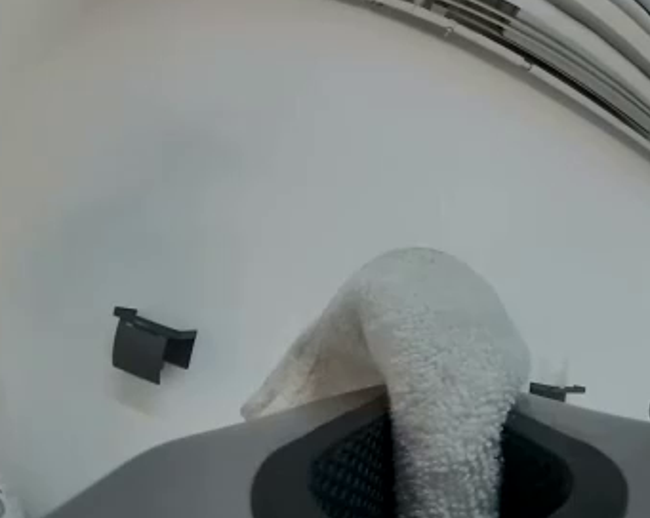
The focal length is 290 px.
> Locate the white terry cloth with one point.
(x=433, y=351)
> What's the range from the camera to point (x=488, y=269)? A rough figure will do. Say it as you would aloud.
eighty-five centimetres
